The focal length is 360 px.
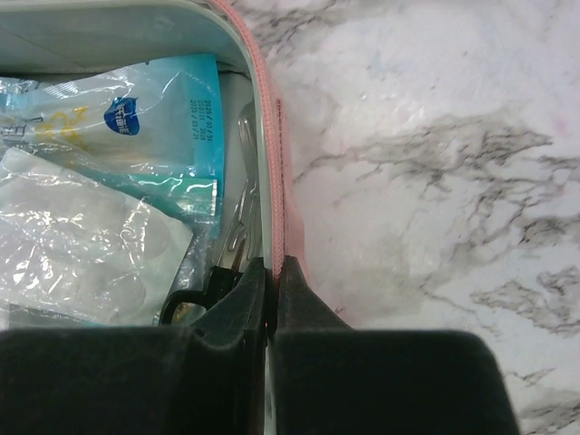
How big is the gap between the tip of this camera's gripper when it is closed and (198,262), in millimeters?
57

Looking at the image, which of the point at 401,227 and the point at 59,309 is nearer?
the point at 59,309

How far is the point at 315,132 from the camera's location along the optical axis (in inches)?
7.84

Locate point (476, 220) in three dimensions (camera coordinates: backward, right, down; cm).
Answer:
(-20.7, 10.7, 0.1)

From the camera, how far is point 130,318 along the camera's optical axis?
178 mm

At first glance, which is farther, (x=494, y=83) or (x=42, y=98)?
(x=494, y=83)

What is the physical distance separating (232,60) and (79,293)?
0.135 meters

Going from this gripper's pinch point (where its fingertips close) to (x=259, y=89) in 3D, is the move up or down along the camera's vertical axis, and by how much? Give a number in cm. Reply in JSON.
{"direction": "up", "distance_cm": 6.6}

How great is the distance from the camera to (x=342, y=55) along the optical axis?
0.192 metres

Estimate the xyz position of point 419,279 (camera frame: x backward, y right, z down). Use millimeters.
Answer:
(-213, 76, 36)

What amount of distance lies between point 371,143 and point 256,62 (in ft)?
0.308

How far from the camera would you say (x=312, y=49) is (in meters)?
0.192

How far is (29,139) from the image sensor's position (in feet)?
0.546

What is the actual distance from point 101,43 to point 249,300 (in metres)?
0.144

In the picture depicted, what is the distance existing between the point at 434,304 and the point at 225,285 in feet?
0.414

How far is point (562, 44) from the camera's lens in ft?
0.626

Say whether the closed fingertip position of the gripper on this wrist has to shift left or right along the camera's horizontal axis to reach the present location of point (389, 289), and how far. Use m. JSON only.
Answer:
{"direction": "right", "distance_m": 0.064}

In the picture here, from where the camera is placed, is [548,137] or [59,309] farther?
[548,137]

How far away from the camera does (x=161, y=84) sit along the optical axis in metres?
0.164

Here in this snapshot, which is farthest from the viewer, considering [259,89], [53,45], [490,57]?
[490,57]

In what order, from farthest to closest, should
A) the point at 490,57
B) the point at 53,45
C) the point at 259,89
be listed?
the point at 490,57
the point at 53,45
the point at 259,89

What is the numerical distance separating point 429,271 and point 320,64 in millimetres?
134

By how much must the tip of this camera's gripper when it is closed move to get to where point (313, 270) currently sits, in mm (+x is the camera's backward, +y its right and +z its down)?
(-63, 18, 11)

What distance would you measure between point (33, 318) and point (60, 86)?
113mm

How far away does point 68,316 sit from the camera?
0.563 feet

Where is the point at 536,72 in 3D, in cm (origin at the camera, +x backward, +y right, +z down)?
(-19.3, 13.4, -8.1)

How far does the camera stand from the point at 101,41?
0.528ft
